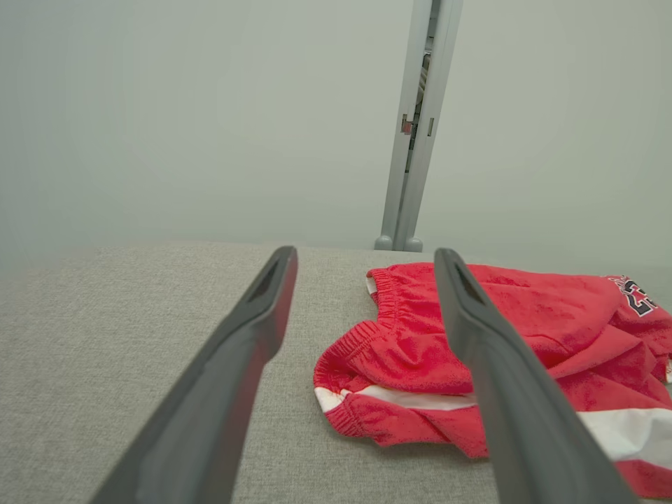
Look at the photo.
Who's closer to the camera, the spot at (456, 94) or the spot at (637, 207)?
It looks like the spot at (456, 94) is nearer.
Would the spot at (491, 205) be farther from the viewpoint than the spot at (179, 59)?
yes
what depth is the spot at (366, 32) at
I'd say 56.4 centimetres.
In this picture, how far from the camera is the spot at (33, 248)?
I'd estimate 74.0 centimetres.
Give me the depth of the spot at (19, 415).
Approximately 21.5 centimetres.
